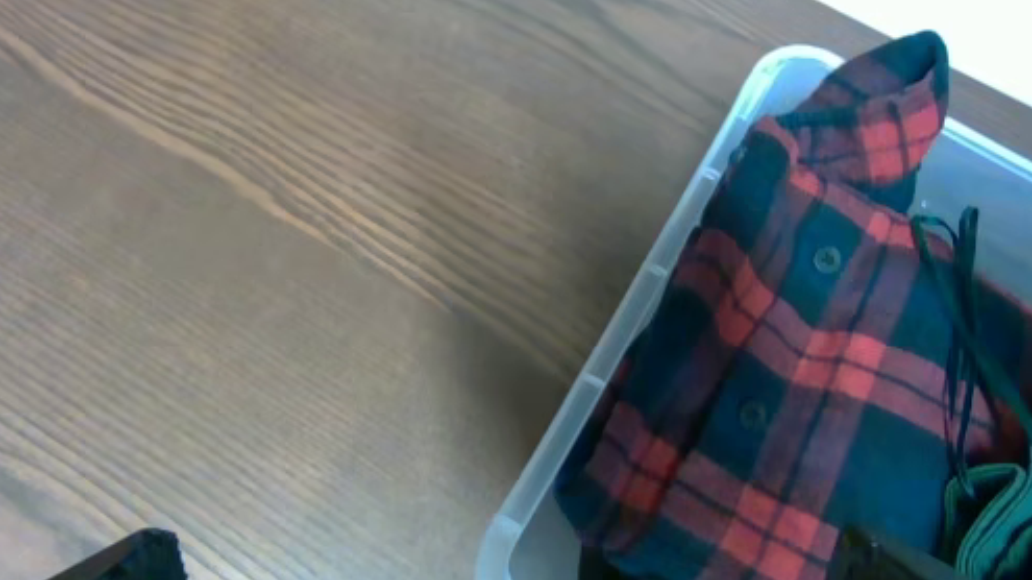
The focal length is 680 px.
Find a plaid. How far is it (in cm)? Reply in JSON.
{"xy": [762, 439], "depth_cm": 24.5}
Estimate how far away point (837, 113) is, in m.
0.27
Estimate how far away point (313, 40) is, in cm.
43.6
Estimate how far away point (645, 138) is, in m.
0.43
